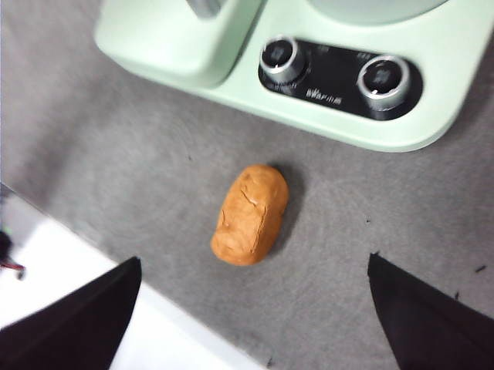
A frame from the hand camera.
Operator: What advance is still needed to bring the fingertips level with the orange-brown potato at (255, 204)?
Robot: 16.1 centimetres
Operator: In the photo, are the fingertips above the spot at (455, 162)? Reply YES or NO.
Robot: NO
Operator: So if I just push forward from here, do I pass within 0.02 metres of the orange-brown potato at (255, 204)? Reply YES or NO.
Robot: NO
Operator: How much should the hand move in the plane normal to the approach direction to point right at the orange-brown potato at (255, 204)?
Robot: 0.1 centimetres to the right, 4.9 centimetres down
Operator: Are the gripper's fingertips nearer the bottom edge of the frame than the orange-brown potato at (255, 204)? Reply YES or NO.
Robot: YES
